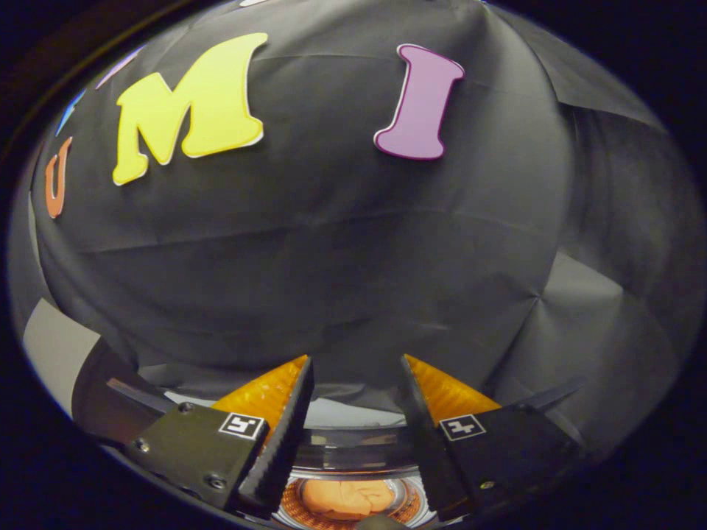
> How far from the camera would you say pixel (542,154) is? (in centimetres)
29.8
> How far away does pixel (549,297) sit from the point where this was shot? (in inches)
16.0
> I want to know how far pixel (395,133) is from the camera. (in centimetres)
33.1
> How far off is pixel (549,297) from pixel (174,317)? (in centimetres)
98.7
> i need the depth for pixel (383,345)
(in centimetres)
64.2
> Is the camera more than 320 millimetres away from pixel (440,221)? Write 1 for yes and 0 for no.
1
